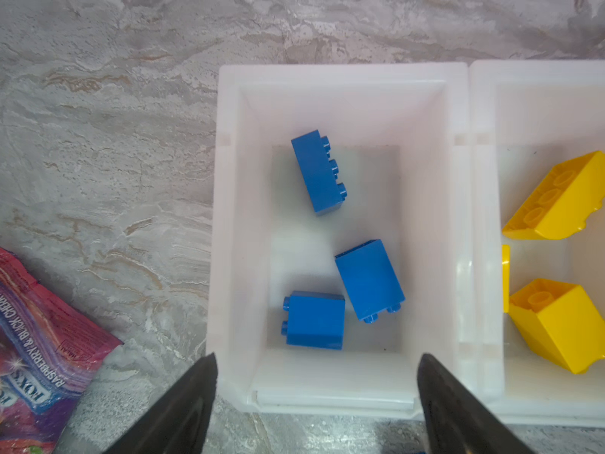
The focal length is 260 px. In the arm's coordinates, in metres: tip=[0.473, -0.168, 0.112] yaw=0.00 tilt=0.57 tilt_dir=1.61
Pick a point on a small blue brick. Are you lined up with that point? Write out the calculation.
Small blue brick: pixel (313, 327)
Spot straight below the gripper: (319, 314)
Offset right in the picture ≈ -0.004 m
Offset up in the picture ≈ -0.008 m
Picture right, in the arm's axes = (cos(yaw), sin(yaw)) = (cos(0.00), sin(0.00)) = (1.000, 0.000)
Picture up, in the arm's axes = (-sin(yaw), cos(yaw)) = (0.000, 1.000)
Move = offset right · picture right + offset up · picture up = -0.004 · (1.000, 0.000) + (-0.008) · (0.000, 1.000) = (-0.004, -0.008) m
New position = tip + move = (0.473, -0.168) + (-0.004, -0.008) = (0.469, -0.176) m
Distance to move = √((-0.004)² + (-0.008)²) = 0.009 m
Lined up (within 0.02 m)? 0.009 < 0.02, so yes
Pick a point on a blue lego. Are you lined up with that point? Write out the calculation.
Blue lego: pixel (373, 289)
Spot straight below the gripper: (319, 314)
Offset right in the picture ≈ 0.033 m
Offset up in the picture ≈ 0.018 m
Picture right, in the arm's axes = (cos(yaw), sin(yaw)) = (cos(0.00), sin(0.00)) = (1.000, 0.000)
Picture up, in the arm's axes = (-sin(yaw), cos(yaw)) = (0.000, 1.000)
Move = offset right · picture right + offset up · picture up = 0.033 · (1.000, 0.000) + 0.018 · (0.000, 1.000) = (0.033, 0.018) m
New position = tip + move = (0.473, -0.168) + (0.033, 0.018) = (0.506, -0.150) m
Distance to move = √(0.033² + 0.018²) = 0.038 m
Lined up (within 0.02 m)? 0.038 ≥ 0.02, so no
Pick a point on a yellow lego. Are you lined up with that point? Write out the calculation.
Yellow lego: pixel (552, 215)
Spot straight below the gripper: (319, 314)
Offset right in the picture ≈ 0.144 m
Offset up in the picture ≈ 0.061 m
Picture right, in the arm's axes = (cos(yaw), sin(yaw)) = (cos(0.00), sin(0.00)) = (1.000, 0.000)
Picture up, in the arm's axes = (-sin(yaw), cos(yaw)) = (0.000, 1.000)
Move = offset right · picture right + offset up · picture up = 0.144 · (1.000, 0.000) + 0.061 · (0.000, 1.000) = (0.144, 0.061) m
New position = tip + move = (0.473, -0.168) + (0.144, 0.061) = (0.617, -0.107) m
Distance to move = √(0.144² + 0.061²) = 0.156 m
Lined up (within 0.02 m)? 0.156 ≥ 0.02, so no
